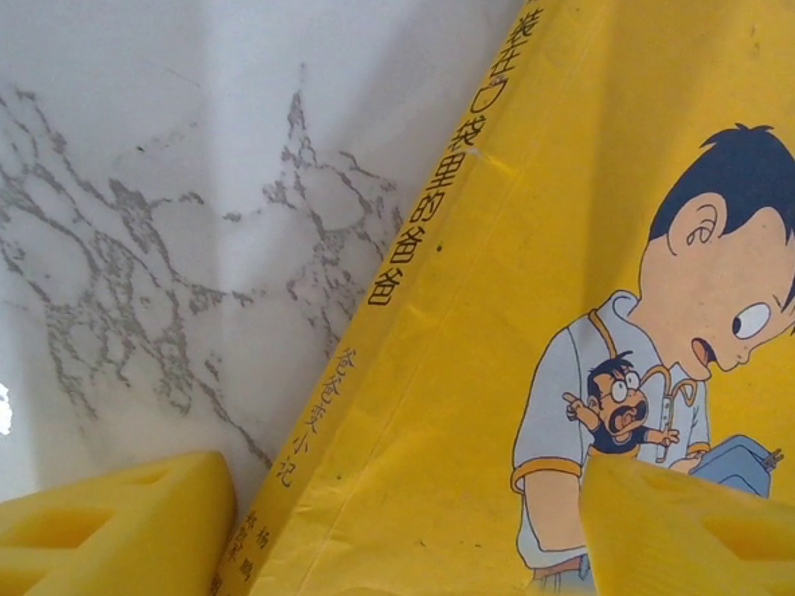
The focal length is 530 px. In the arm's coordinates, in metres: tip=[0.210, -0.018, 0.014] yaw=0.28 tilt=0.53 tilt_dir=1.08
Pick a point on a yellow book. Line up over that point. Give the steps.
Yellow book: pixel (575, 263)
Spot straight below the gripper: (403, 478)
Error right in the picture ≈ 0.029 m
Error up in the picture ≈ 0.039 m
Picture right, in the arm's axes = (cos(yaw), sin(yaw)) = (cos(0.28), sin(0.28)) = (0.961, 0.276)
Picture up, in the arm's axes = (-sin(yaw), cos(yaw)) = (-0.276, 0.961)
Move = error right × picture right + error up × picture up = 0.029 × (0.961, 0.276) + 0.039 × (-0.276, 0.961) = (0.017, 0.045) m
New position = tip + move = (0.210, -0.018) + (0.017, 0.045) = (0.227, 0.027) m
Distance to move = √(0.017² + 0.045²) = 0.048 m
Lined up before the move (within 0.02 m)? 0.048 ≥ 0.02, so no
